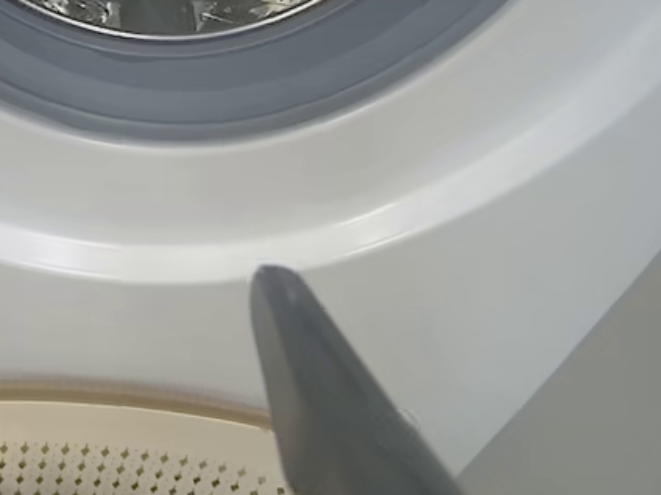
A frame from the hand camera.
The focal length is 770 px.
Looking at this photo, is the spot at pixel (457, 428) or the spot at pixel (36, 164) farther from where the picture was taken?
spot at pixel (457, 428)

Looking at this photo, is the spot at pixel (22, 407) or the spot at pixel (63, 161) farther from where the picture was taken?
spot at pixel (22, 407)

camera to the spot at pixel (130, 330) distance pls
[centimetres] Just the number.
42.0

What's the straight distance from the spot at pixel (22, 407) over to the spot at pixel (130, 330)? [centimetres] Just the number.
7.8

Estimate the true distance between the spot at pixel (63, 161) and the spot at pixel (36, 164). [centimetres] Just the number.
1.3

